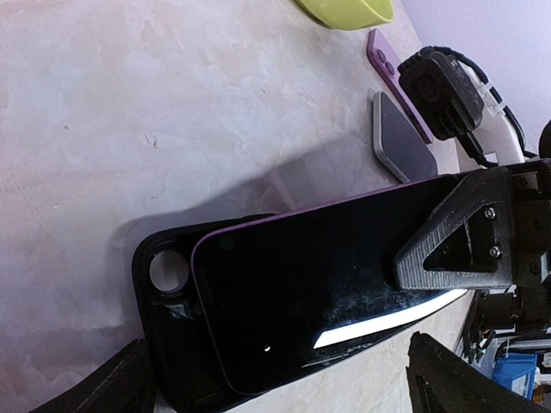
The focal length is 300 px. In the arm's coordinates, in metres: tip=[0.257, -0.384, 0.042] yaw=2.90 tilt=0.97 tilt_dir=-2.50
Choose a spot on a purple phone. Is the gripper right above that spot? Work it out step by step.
Purple phone: pixel (383, 58)
Going straight down, the gripper lands at: (252, 350)
Offset right in the picture ~ 0.173 m
Offset up in the picture ~ 0.242 m
Picture right, in the arm's axes = (cos(yaw), sin(yaw)) = (cos(2.90), sin(2.90)) = (-0.971, 0.239)
Picture up, in the arm's axes = (-sin(yaw), cos(yaw)) = (-0.239, -0.971)
Move = offset right * picture right + offset up * picture up = 0.173 * (-0.971, 0.239) + 0.242 * (-0.239, -0.971) = (-0.226, -0.194) m
Target = tip + move = (0.257, -0.384) + (-0.226, -0.194) = (0.031, -0.578) m
Length of the move = sqrt((-0.226)**2 + (-0.194)**2) = 0.298 m
Lined up (within 0.02 m)? 0.298 >= 0.02, so no
